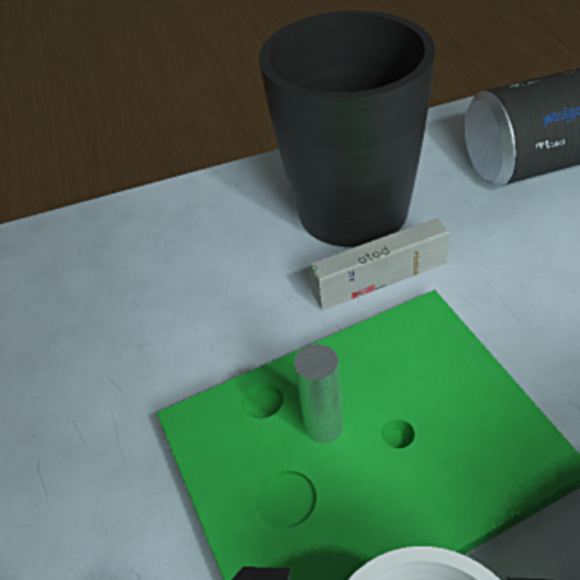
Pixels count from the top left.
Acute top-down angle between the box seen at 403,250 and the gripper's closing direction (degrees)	26
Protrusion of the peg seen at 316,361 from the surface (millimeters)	44
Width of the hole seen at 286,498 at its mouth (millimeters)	23
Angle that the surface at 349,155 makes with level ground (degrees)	85
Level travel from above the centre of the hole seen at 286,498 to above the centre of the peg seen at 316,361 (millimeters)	35
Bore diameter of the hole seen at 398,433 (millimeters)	14
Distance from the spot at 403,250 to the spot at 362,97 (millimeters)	78
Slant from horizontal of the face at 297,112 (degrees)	87
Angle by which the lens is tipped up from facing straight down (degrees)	43
